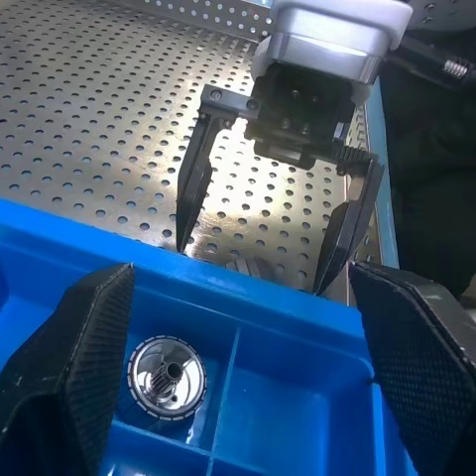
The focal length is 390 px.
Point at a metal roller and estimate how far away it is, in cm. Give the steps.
Position in the image: (165, 394)
Opposite edges: (126, 375), (205, 393)
Apparent span = √((205 − 126)² + (393 − 375)²) = 81 px
Actual span ≈ 3.3 cm
Distance = focal length × actual span ÷ apparent span = 390 × 3.3 ÷ 81 = 15.9 cm
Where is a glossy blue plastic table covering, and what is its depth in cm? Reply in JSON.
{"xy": [293, 406], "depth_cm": 17.8}
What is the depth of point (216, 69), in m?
0.426
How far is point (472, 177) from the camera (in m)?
0.768
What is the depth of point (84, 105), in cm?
33.4
